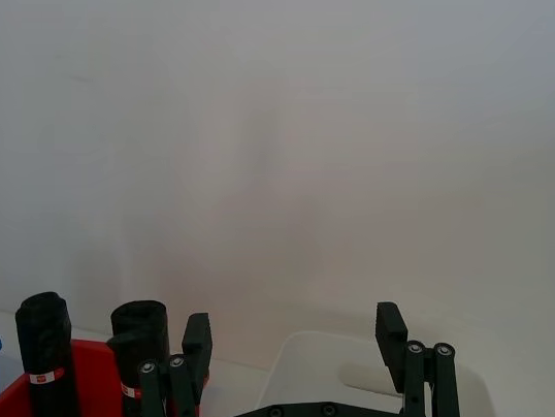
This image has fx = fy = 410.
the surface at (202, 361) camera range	14.8 centimeters
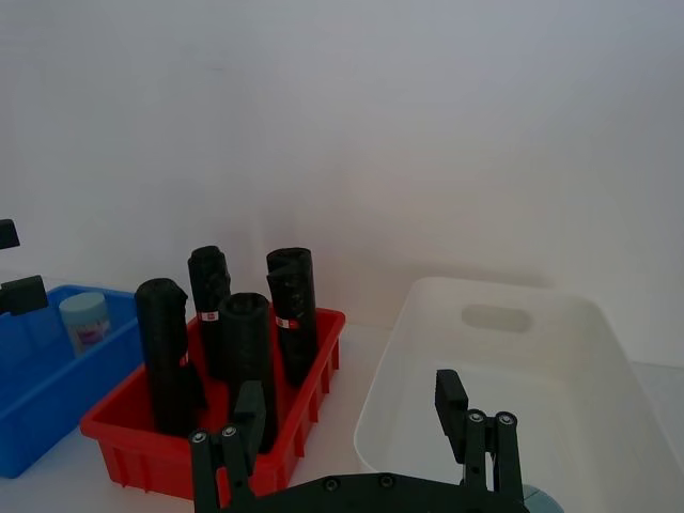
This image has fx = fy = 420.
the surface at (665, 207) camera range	45.9 centimeters
